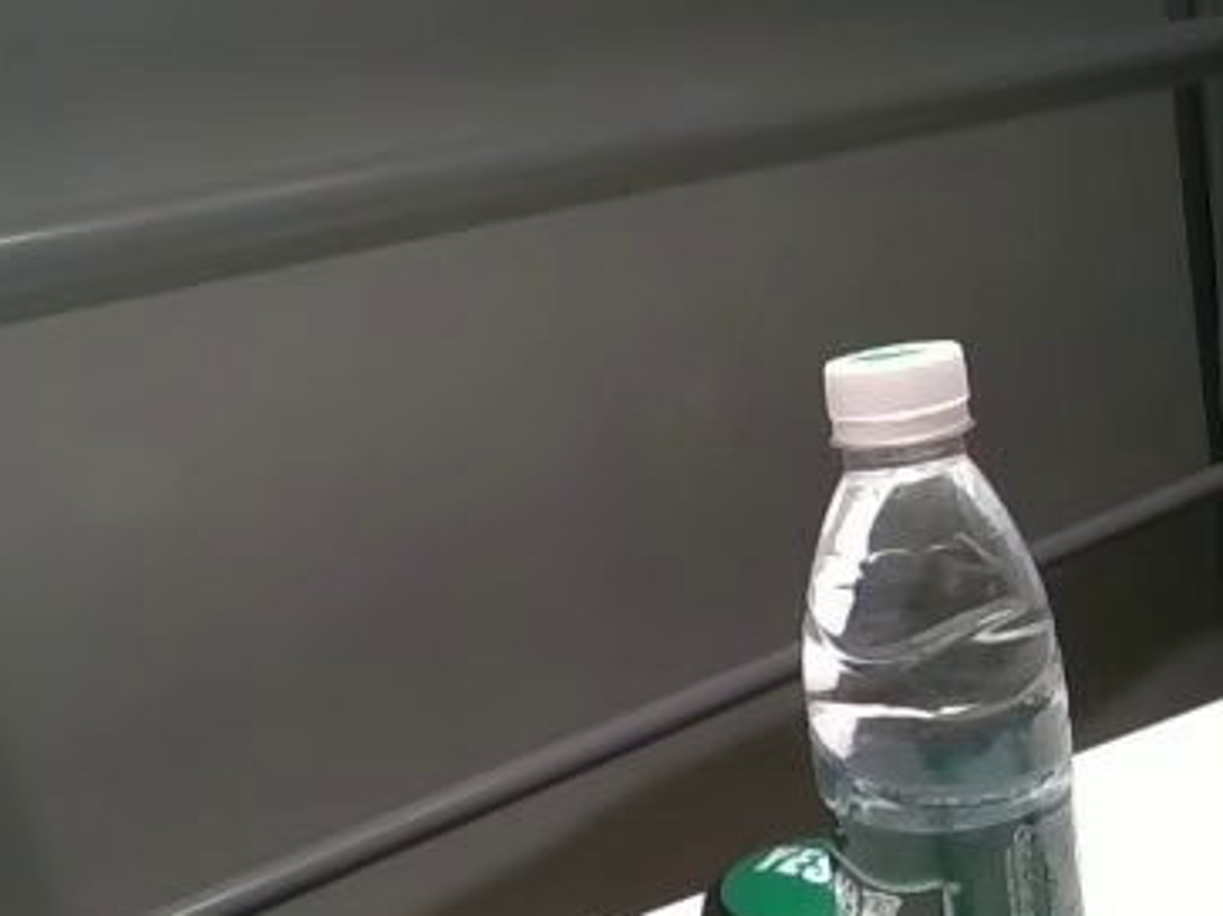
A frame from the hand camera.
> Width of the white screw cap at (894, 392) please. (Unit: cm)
3 cm
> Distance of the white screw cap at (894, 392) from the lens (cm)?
29 cm
